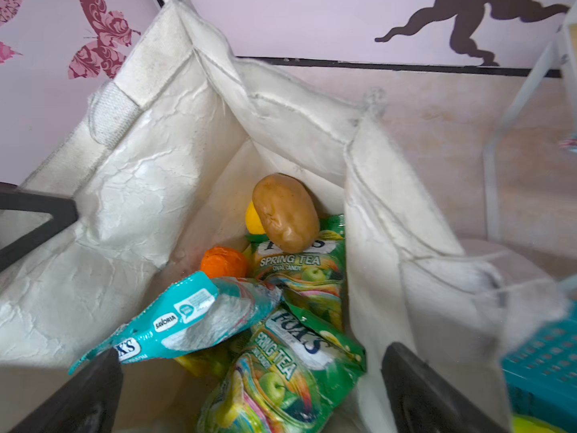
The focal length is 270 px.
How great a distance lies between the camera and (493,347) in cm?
10.3

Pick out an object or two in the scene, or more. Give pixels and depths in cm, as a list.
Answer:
- green packets (278, 385): 19.6 cm

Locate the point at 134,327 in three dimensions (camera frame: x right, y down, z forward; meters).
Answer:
(-0.110, 0.073, 0.181)

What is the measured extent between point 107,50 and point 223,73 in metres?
0.532

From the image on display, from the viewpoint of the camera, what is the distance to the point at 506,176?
15.20 inches

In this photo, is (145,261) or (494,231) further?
(494,231)

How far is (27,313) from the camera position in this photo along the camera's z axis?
0.563 feet

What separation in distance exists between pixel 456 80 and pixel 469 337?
47.9 cm

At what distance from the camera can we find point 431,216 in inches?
4.50

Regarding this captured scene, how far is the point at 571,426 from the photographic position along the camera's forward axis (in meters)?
0.278

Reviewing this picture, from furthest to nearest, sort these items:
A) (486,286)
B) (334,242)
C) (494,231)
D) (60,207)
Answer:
(494,231)
(334,242)
(60,207)
(486,286)

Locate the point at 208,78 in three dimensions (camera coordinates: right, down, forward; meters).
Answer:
(-0.060, -0.097, 0.192)

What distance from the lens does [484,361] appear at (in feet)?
0.348

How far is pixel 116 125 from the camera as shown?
17.9 cm

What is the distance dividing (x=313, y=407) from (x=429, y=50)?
1.810 ft

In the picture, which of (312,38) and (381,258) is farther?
(312,38)

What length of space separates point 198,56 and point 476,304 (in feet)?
0.649

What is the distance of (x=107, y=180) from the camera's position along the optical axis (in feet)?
0.630
